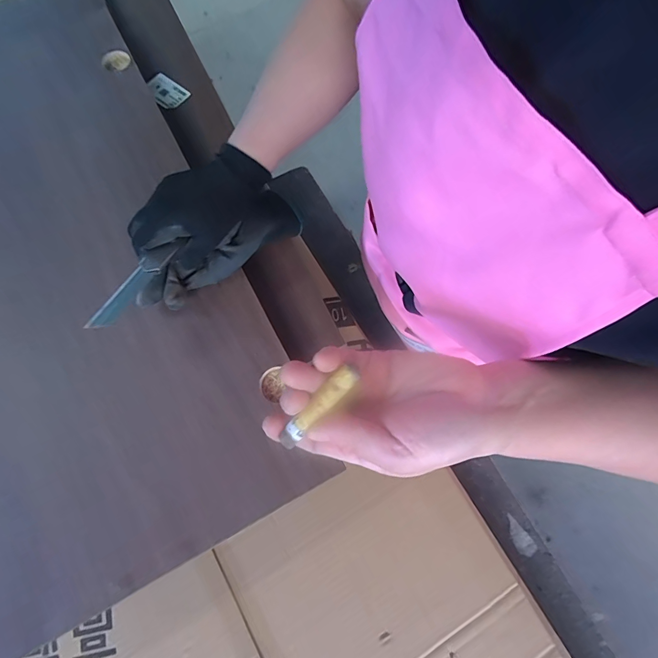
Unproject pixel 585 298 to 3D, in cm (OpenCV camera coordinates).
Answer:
(13.0, -1.5, 19.1)

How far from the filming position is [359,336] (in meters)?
0.501

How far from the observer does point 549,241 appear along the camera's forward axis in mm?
192

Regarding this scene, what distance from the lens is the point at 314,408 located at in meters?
0.231

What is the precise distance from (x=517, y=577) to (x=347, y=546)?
193mm

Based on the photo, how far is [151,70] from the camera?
52.2cm

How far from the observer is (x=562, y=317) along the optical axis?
206mm

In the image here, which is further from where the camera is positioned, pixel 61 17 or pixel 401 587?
pixel 61 17

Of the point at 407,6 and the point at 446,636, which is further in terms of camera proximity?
the point at 446,636

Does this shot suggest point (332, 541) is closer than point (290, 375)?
No

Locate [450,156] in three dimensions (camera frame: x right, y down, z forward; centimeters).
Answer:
(6.6, -9.4, 20.6)

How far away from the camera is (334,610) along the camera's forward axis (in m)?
0.407

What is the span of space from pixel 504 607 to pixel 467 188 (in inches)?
17.41

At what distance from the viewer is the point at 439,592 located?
0.414m

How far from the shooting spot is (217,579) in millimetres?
412

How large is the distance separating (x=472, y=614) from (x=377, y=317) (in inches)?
15.27

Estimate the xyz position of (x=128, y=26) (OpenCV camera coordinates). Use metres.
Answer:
(-0.296, -0.447, 0.557)

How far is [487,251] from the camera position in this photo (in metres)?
0.222

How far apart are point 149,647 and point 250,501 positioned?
0.705 ft

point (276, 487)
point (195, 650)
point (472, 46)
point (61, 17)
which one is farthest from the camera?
point (61, 17)

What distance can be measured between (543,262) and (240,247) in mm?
277

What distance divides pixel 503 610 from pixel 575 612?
154mm

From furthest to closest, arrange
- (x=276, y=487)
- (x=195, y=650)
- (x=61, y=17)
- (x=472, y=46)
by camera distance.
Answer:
(x=61, y=17) > (x=195, y=650) > (x=276, y=487) > (x=472, y=46)
